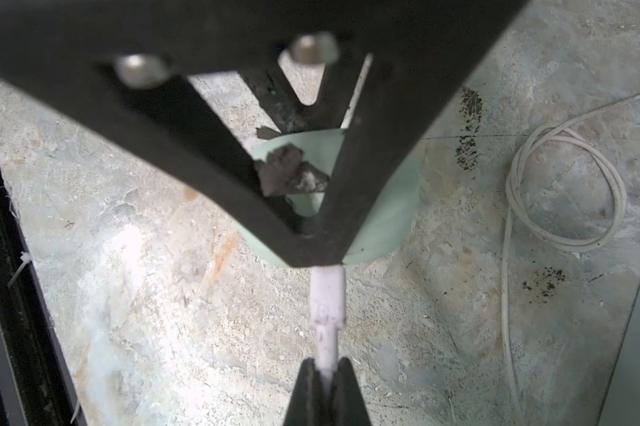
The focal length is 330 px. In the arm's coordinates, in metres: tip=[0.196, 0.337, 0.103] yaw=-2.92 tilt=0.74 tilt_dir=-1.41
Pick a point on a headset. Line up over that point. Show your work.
Headset: pixel (573, 244)
Going straight down, the gripper lands at: (312, 333)
Offset right in the image ≈ 0.151 m
Offset up in the image ≈ 0.047 m
Image right, in the arm's axes = (cos(yaw), sin(yaw)) = (cos(-2.92), sin(-2.92)) = (-0.976, -0.220)
Image up, in the arm's axes = (-sin(yaw), cos(yaw)) = (0.220, -0.976)
Move = offset right × image right + offset up × image up = 0.151 × (-0.976, -0.220) + 0.047 × (0.220, -0.976) = (-0.137, -0.079) m
New position = tip + move = (0.196, 0.337) + (-0.137, -0.079) = (0.059, 0.258) m
Length of the move = √((-0.137)² + (-0.079)²) = 0.158 m
Lined up to begin with (within 0.02 m)? 0.158 ≥ 0.02, so no
